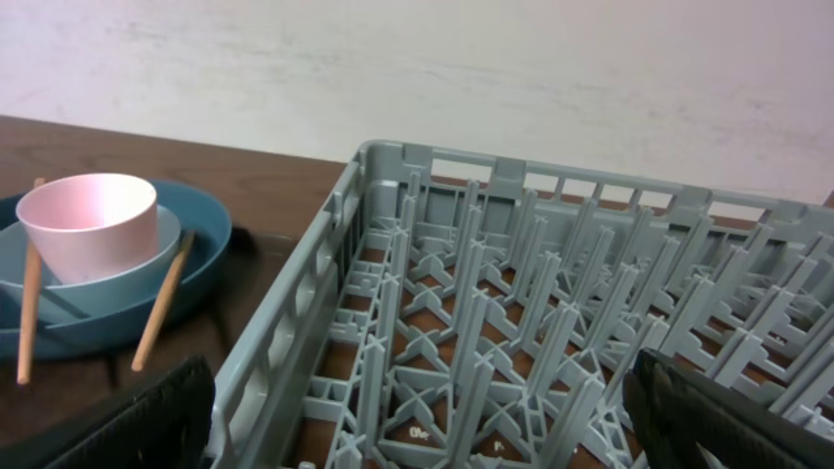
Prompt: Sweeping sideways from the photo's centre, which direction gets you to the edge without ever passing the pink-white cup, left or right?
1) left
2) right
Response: 2)

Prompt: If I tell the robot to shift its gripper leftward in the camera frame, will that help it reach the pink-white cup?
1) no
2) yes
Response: 2)

